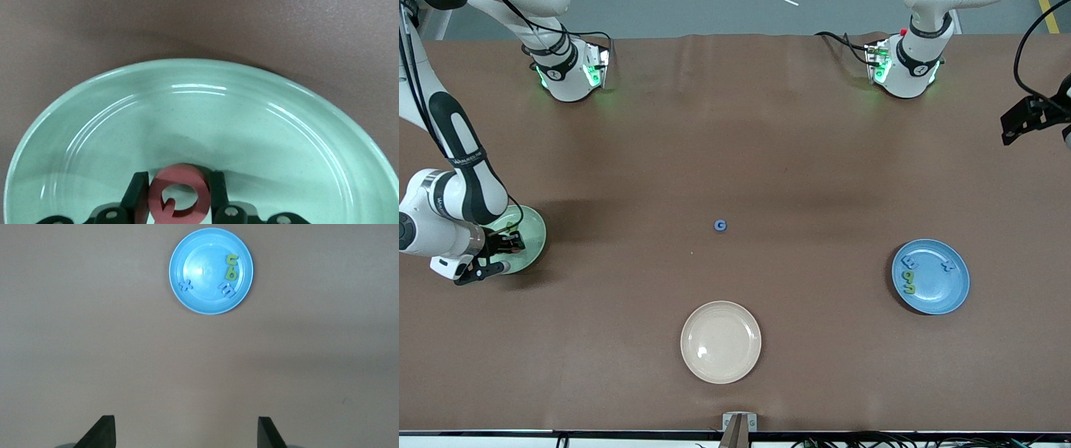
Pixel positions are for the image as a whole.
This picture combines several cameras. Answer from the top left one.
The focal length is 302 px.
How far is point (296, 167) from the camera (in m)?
0.150
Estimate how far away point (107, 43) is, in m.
0.146
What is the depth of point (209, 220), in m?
0.167
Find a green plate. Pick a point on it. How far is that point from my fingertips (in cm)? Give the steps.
Where the fingertips would meet: at (178, 187), depth ≈ 16.4 cm
Green plate: at (289, 125), depth ≈ 14.3 cm
Ahead = object depth − fingertip depth = 14.3 − 16.4 = -2.1 cm
Right of the fingertips ≈ 5.5 cm
Down from the fingertips ≈ -3.8 cm
Total distance = √(ahead² + right² + down²) = √((-2.1)² + 5.5² + (-3.8)²) = 7.0 cm
